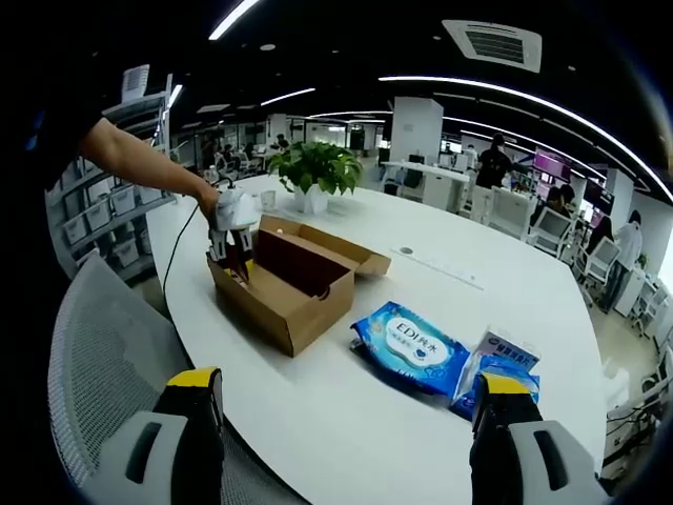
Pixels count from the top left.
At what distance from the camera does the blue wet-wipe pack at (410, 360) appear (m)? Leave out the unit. 0.290
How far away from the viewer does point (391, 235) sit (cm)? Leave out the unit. 74.1
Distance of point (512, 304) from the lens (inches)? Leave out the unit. 17.6
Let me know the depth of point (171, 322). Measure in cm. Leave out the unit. 38.3
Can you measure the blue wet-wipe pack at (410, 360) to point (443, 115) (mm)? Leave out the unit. 6630
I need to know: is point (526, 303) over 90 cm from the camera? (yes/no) No.
